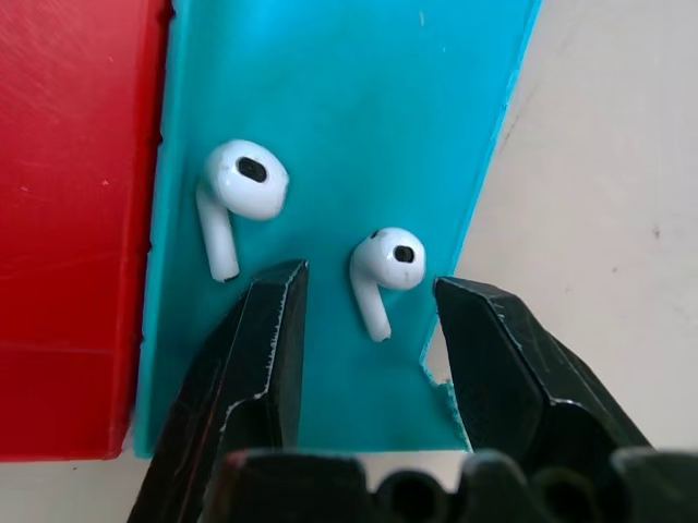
The real-world distance between the blue tray seen at <317, 110> and the point at <570, 87> is approximately 2.6 inches.
Looking at the point at <87, 44> and the point at <653, 34>, the one further back is the point at <653, 34>.
The camera is separated from the point at <334, 303> by 4.3 inches.
Of the pair the point at <83, 64> and the point at <570, 87>, the one farther out is the point at <570, 87>.
Between the point at <570, 33> and the point at <83, 64>, the distance is 4.1 inches.
The distance separating the point at <334, 303> and the point at <129, 369> is roughly 1.9 inches.
